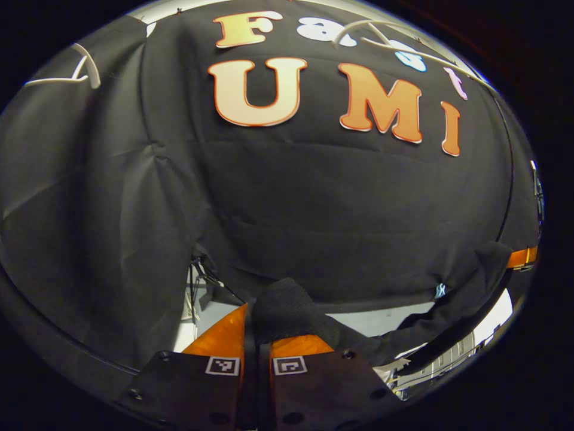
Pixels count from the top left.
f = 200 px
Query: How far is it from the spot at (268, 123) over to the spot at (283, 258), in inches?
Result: Roughly 23.3 inches in a straight line.
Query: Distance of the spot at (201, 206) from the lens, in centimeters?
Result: It's about 69.6 centimeters away.
